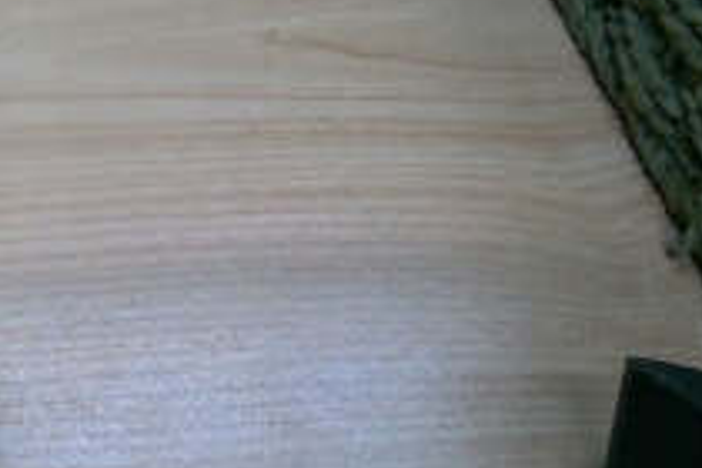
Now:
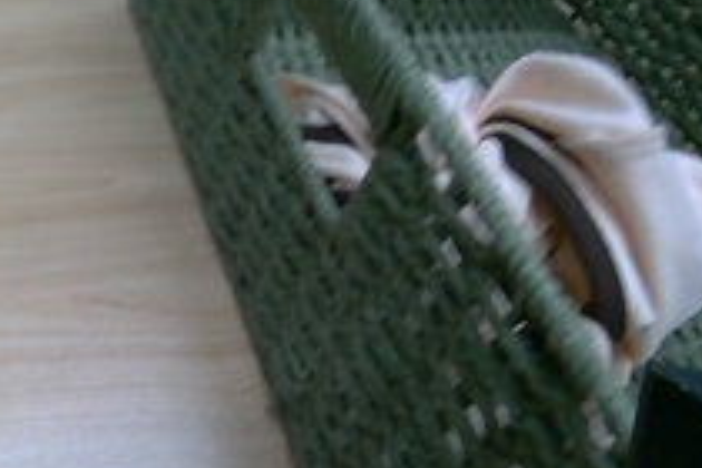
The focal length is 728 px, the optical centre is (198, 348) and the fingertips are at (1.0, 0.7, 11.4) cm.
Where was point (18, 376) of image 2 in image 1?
[161, 167]
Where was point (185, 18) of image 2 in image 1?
out of view
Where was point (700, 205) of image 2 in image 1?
out of view
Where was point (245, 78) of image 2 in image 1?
out of view
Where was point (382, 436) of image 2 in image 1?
out of view
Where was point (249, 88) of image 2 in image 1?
out of view
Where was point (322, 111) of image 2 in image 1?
out of view
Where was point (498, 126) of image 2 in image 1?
out of view
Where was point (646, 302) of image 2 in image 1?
out of view
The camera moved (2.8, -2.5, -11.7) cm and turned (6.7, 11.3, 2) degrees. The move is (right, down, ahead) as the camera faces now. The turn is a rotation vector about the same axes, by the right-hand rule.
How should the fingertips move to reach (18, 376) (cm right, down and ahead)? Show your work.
Match in image 1: (161, 167)
Lens distortion: small
Corrected for the turn = (161, 167) rotated by (-6.7, -11.3, -2) degrees = (11, 255)
Shift in y = 255 - 376 = -121 px
Pixels from centre = 255 - 348 = -93 px
Depth = (focal length · move down - pixels from centre · move ahead) / shift = (728 · (-2.5) - (-93) · (-11.7)) / (-121) = (-1820 - 1088.1) / (-121) = -2908.1 / (-121) = 24.0 cm
Right of the camera = (x - centre x) · depth / focal length = (18 - 198) · 24.0 / 728 = -5.9 cm
Down from the camera = (y - centre y) · depth / focal length = (376 - 348) · 24.0 / 728 = 0.9 cm
Offset = (right, down, depth) - fingertips = (-5.9, 0.9, 24.0) - (1.0, 0.7, 11.4) = (-6.9, 0.2, 12.6) cm
Between the fingers? no
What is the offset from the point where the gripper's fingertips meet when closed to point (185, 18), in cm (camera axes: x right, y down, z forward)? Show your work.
Match in image 1: out of view, so can't triangulate
Depth by eye ≈ 29.1 cm
Right of the camera = (x - centre x) · depth / focal length = (185 - 198) · 29.1 / 728 = -0.5 cm
Down from the camera = (y - centre y) · depth / focal length = (18 - 348) · 29.1 / 728 = -13.2 cm
Offset = (right, down, depth) - fingertips = (-0.5, -13.2, 29.1) - (1.0, 0.7, 11.4) = (-1.5, -13.9, 17.7) cm
Between the fingers? no
